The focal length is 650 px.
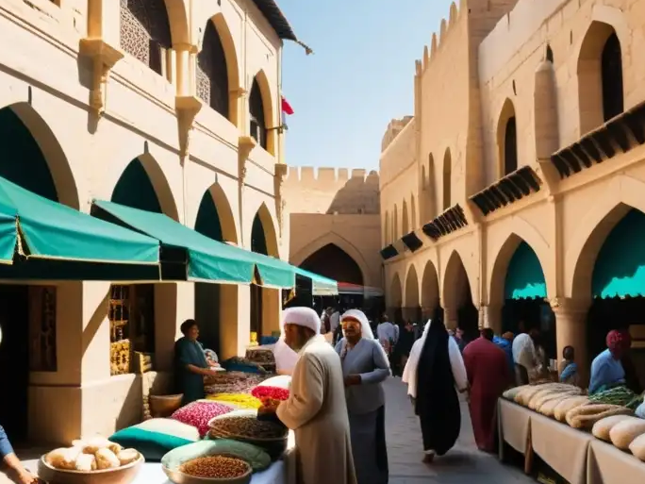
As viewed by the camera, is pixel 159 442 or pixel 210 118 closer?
pixel 159 442

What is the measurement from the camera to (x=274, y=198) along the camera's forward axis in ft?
50.0

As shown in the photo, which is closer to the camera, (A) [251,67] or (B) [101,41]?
(B) [101,41]

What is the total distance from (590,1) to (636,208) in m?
3.02

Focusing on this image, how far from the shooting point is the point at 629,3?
27.3 feet

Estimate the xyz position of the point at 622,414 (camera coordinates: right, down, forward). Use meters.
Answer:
(2.45, 1.41, 5.20)

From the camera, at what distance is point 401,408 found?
11404mm

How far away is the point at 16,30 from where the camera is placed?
5.96 m

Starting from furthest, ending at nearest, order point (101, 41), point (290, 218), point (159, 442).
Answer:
point (290, 218)
point (101, 41)
point (159, 442)

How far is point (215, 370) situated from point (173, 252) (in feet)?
10.9

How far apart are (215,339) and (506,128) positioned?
7.10 meters

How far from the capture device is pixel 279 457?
13.4 feet

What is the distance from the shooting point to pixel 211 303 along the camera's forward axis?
11.9 m

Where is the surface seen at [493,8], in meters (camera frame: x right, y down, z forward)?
(3.75, -5.11, 14.55)

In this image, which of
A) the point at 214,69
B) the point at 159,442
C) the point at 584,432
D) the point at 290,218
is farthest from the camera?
the point at 290,218

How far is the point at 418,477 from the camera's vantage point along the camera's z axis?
6.45m

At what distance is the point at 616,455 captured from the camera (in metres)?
4.50

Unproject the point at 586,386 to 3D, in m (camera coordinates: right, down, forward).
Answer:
(4.19, 2.30, 10.16)

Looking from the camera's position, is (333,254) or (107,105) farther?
(333,254)

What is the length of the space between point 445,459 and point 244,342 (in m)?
5.65

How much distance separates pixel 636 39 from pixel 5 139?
7.36 meters

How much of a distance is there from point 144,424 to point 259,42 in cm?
1064

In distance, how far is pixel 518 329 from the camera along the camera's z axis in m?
14.4
